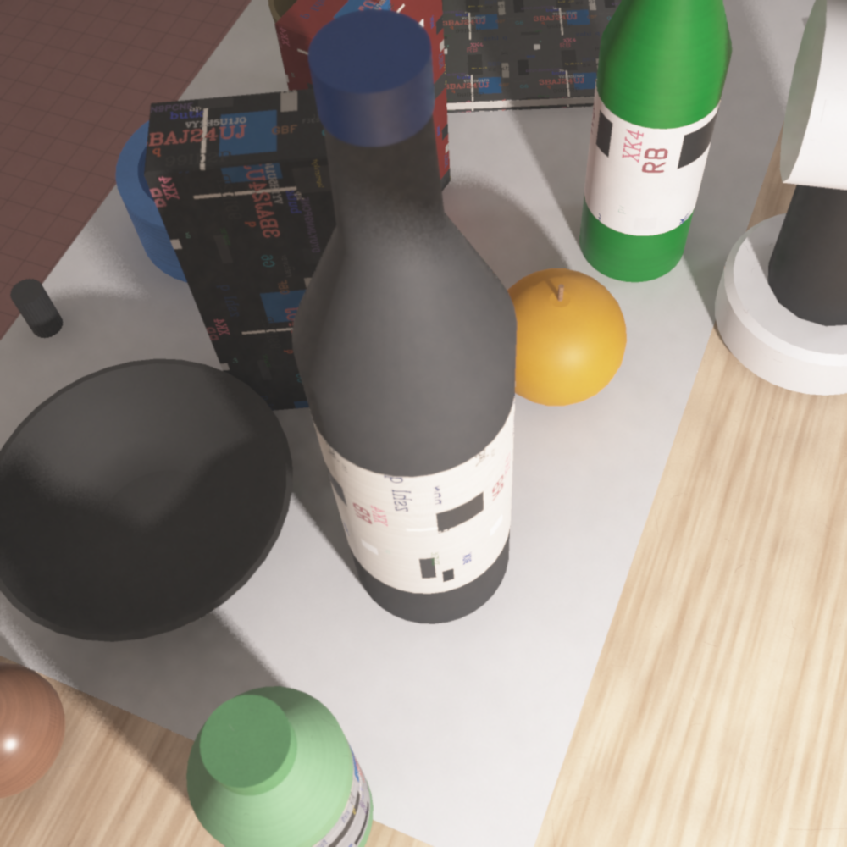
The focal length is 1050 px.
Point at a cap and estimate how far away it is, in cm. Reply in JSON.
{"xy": [36, 307], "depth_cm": 56.9}
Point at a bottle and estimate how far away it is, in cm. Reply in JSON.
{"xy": [405, 338], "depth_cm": 31.4}
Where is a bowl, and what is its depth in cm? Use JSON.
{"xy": [140, 499], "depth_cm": 53.1}
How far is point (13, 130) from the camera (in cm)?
155.3
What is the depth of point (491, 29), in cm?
68.8
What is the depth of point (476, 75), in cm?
66.6
